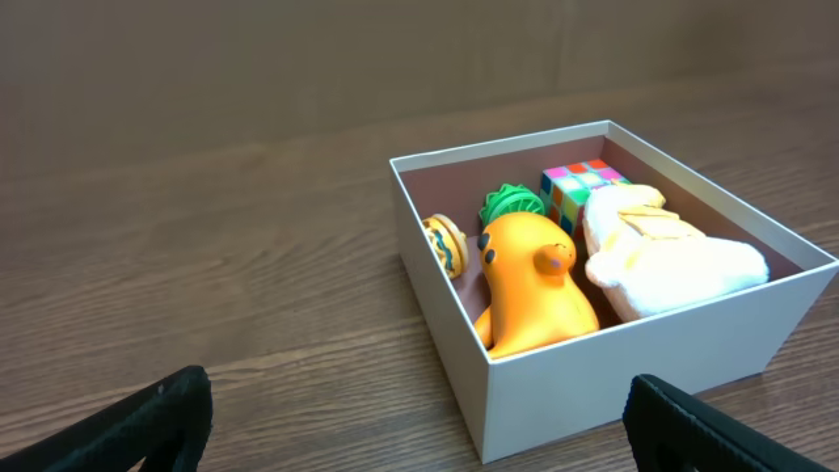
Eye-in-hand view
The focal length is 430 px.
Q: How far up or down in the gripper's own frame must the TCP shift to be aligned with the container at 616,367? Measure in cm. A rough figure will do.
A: down: 7 centimeters
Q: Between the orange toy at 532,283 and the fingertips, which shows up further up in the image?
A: the orange toy at 532,283
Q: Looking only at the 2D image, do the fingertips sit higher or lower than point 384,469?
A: higher
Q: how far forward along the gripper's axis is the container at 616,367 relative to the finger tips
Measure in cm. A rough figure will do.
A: 9 centimeters
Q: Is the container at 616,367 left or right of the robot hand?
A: right
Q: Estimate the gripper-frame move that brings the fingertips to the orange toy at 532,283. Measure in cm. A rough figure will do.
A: right: 7 centimeters, then down: 6 centimeters, then forward: 14 centimeters
